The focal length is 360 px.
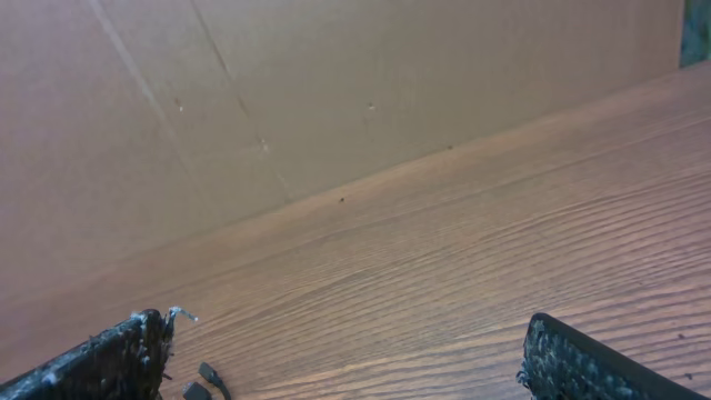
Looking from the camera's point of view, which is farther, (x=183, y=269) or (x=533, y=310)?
(x=183, y=269)

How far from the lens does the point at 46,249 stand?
0.706 metres

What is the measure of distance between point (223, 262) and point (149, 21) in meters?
0.375

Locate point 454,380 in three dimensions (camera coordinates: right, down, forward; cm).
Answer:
(7.4, 13.2, 25.9)

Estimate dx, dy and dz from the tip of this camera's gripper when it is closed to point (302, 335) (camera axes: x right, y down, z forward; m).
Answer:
(-0.049, 0.100, 0.260)

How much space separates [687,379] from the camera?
209 millimetres

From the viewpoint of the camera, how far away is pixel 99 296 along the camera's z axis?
0.615 m

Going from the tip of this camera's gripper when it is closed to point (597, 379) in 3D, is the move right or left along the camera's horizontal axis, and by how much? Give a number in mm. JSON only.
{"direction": "right", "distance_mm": 47}

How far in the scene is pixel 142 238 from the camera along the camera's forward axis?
692 mm

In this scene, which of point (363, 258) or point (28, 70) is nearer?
point (363, 258)

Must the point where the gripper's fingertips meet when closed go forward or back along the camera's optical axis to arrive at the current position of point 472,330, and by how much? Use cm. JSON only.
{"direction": "forward", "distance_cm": 19.4}

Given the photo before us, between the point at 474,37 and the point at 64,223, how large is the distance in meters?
0.799

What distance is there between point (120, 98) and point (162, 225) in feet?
0.772

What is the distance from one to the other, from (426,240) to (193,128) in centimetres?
42.7

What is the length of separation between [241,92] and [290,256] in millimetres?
275

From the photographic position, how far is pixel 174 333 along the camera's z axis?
437 millimetres

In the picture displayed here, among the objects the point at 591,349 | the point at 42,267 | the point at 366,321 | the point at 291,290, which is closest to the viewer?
the point at 591,349

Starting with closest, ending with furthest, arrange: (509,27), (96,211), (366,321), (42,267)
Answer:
(366,321) < (509,27) < (96,211) < (42,267)

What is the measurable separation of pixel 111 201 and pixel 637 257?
77.0 centimetres

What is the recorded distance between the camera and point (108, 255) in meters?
0.710

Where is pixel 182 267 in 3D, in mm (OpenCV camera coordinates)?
(-280, 114, 592)

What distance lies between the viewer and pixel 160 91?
573 mm

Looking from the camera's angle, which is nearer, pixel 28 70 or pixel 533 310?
pixel 533 310

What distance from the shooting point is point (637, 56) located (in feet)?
1.765

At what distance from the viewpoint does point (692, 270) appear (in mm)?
264

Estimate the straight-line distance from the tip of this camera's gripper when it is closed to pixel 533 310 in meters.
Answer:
0.244

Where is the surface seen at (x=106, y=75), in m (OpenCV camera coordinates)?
(-0.388, -0.194, 0.563)
